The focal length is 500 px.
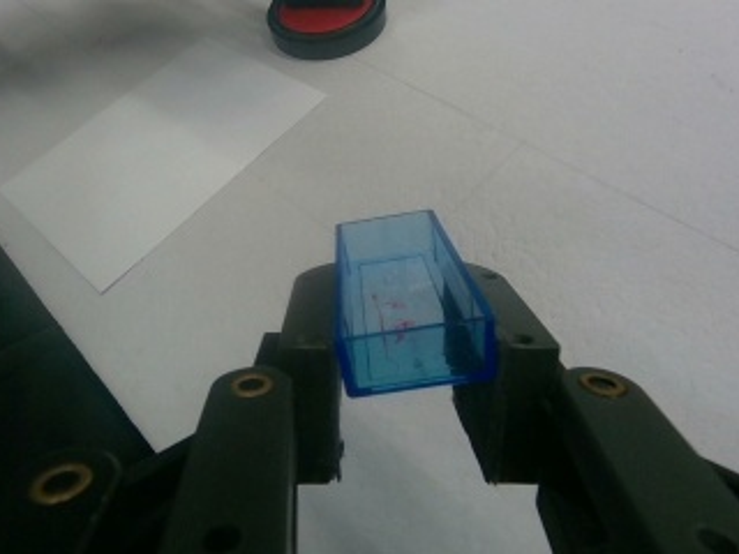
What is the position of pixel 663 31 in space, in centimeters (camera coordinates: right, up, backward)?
(15.0, 12.6, -26.0)

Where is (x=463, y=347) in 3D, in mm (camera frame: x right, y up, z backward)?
(14, -11, -78)

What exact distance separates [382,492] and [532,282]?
95 mm

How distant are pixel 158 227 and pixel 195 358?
72 millimetres

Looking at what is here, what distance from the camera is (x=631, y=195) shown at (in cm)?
21.1

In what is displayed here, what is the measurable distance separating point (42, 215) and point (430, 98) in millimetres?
202

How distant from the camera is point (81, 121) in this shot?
27.5 centimetres

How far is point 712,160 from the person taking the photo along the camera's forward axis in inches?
8.51

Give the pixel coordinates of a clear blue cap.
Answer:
(412,303)

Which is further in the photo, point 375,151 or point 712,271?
point 375,151

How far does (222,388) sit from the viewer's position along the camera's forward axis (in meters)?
0.070

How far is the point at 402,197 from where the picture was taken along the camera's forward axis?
223 millimetres

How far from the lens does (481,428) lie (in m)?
0.082

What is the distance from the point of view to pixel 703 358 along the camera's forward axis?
174mm

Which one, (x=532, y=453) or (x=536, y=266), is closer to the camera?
(x=532, y=453)

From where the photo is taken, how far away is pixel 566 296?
0.191 meters

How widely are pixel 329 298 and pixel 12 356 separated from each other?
179mm

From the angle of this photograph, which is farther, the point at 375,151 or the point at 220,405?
the point at 375,151
